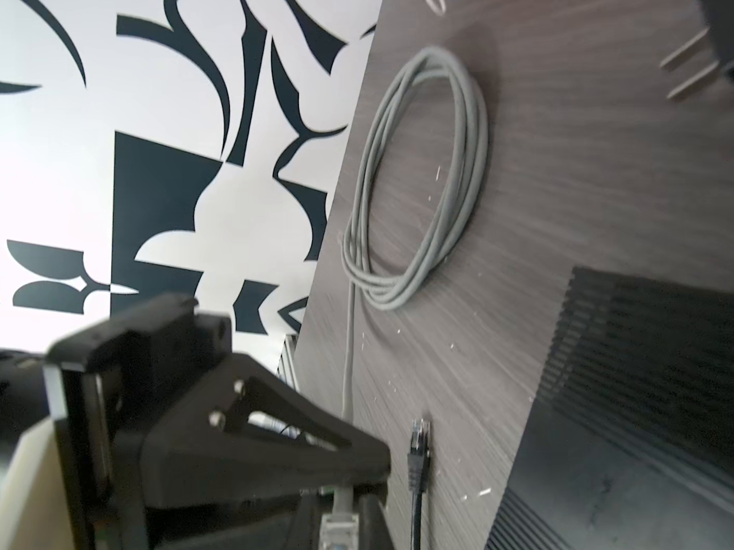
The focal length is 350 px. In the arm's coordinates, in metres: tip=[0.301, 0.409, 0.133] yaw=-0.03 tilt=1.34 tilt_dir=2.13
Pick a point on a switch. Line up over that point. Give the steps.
Switch: pixel (680, 456)
Where the gripper would land: (566, 508)
Offset right in the picture ≈ 0.040 m
Offset up in the picture ≈ 0.012 m
Picture right, in the arm's axes = (cos(yaw), sin(yaw)) = (cos(-0.03), sin(-0.03)) = (1.000, -0.030)
Picture up, in the arm's axes = (-sin(yaw), cos(yaw)) = (0.030, 1.000)
Move = offset right × picture right + offset up × picture up = 0.040 × (1.000, -0.030) + 0.012 × (0.030, 1.000) = (0.040, 0.011) m
Goal = tip + move = (0.301, 0.409) + (0.040, 0.011) = (0.341, 0.420) m
Distance to move = √(0.040² + 0.011²) = 0.041 m
Lined up to begin with (within 0.02 m)? 0.041 ≥ 0.02, so no
